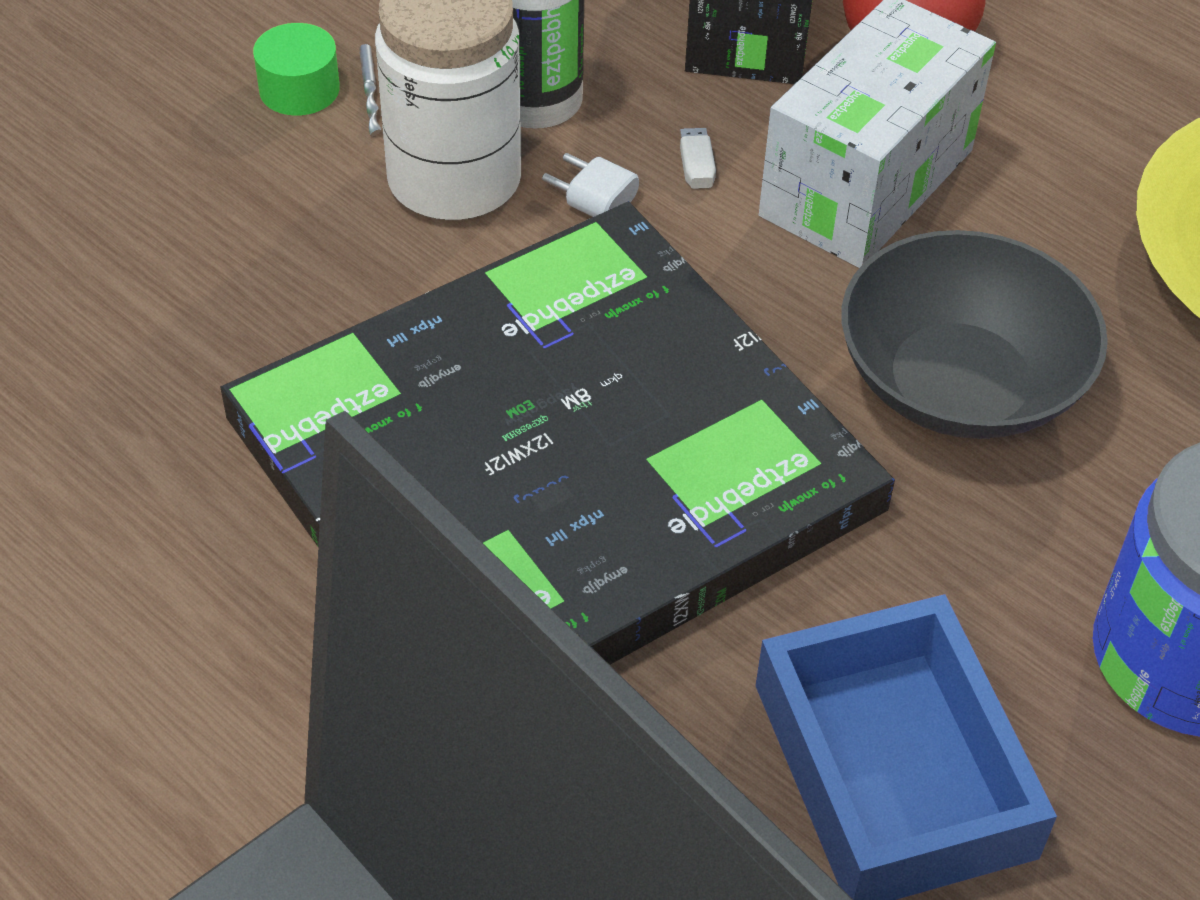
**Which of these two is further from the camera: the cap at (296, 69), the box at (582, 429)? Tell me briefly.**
The more distant is the cap.

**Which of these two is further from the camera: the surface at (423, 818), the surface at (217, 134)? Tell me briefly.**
The more distant is the surface at (217, 134).

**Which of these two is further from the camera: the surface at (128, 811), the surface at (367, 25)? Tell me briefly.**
The more distant is the surface at (367, 25).

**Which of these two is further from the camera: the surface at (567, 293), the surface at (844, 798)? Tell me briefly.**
The more distant is the surface at (567, 293).

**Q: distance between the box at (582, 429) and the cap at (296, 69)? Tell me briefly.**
Roughly 29.0 cm.

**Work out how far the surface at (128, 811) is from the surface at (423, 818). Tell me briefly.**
My estimate is 15.8 cm.

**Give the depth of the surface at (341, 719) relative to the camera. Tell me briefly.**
Roughly 74.4 cm.

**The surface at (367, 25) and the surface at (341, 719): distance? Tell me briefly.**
Estimated: 52.0 cm.

